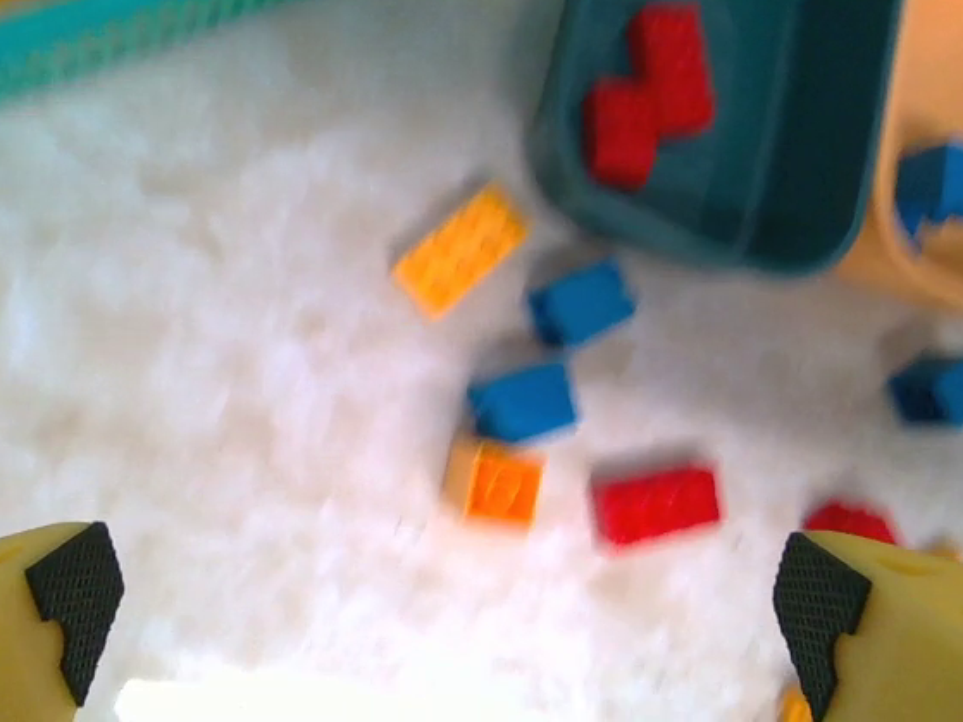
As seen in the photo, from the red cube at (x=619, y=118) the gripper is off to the left.
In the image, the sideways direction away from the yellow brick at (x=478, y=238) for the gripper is left.
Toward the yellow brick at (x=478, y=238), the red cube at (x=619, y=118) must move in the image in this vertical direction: down.
